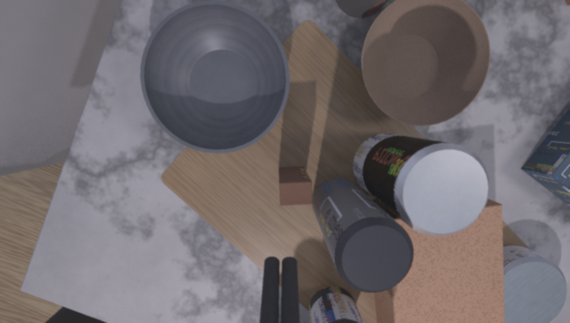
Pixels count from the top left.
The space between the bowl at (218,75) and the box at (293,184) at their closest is 36 mm.
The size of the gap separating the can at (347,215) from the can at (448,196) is 4 mm.
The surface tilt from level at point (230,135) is 46°.
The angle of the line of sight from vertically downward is 9°.
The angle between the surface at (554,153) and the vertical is 0°.
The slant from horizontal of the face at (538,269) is 0°.
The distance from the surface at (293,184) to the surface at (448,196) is 112 mm.
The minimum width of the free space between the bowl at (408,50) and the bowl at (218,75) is 63 mm.
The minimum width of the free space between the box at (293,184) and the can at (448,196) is 52 mm.
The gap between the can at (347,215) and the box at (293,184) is 13 mm.
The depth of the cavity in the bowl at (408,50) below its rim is 37 mm.
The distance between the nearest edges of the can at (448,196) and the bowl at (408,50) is 11 mm.
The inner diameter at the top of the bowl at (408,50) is 112 mm.
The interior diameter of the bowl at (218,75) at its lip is 124 mm.
